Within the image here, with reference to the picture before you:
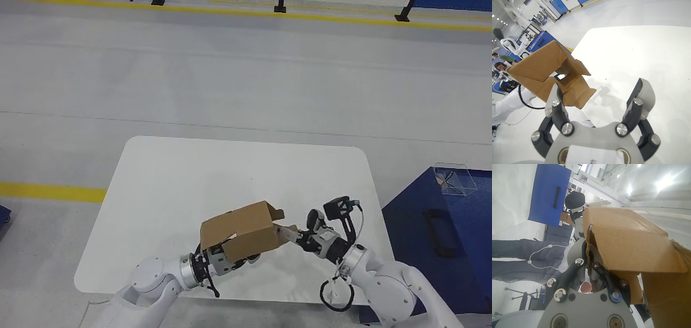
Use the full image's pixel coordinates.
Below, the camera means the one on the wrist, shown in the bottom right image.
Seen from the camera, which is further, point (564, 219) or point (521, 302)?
point (521, 302)

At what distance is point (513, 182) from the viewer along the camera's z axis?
22.7 centimetres

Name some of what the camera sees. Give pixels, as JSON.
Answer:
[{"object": "carton", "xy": [628, 244]}]

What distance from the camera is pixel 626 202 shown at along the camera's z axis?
5.236 m

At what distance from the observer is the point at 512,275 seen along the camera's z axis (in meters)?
0.611

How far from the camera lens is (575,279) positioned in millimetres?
79

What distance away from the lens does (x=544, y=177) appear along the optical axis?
0.415 m

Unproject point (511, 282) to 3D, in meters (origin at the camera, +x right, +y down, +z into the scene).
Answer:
(-0.723, 0.343, 0.643)

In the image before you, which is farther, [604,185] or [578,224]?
[604,185]

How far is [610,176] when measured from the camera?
4.765 metres

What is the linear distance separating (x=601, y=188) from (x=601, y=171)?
4.463ft

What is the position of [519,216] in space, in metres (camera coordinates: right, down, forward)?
(-0.329, -0.143, 0.337)

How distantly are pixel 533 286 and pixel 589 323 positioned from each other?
407.4cm

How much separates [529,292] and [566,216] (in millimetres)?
3163

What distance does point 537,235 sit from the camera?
2890mm

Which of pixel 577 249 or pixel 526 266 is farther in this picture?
pixel 526 266

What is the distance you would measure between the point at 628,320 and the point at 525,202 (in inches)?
21.26

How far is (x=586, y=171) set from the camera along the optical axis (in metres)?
4.507
